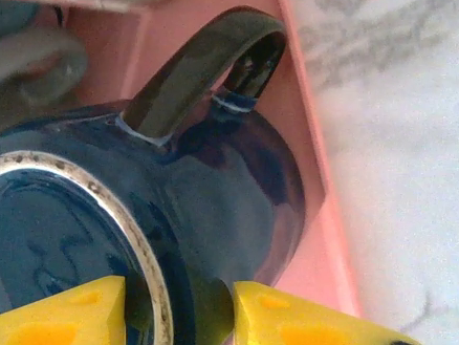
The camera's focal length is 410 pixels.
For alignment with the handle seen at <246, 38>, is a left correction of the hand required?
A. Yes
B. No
B
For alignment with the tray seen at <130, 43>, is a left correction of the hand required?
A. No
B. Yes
B
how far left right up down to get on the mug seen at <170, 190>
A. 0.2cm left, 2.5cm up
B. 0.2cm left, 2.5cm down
A
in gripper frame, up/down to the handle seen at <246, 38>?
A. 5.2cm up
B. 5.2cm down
A
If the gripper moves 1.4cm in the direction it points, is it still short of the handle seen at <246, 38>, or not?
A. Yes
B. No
A
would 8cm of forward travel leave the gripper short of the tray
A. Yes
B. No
A
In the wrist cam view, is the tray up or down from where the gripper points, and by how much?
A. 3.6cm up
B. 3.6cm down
A
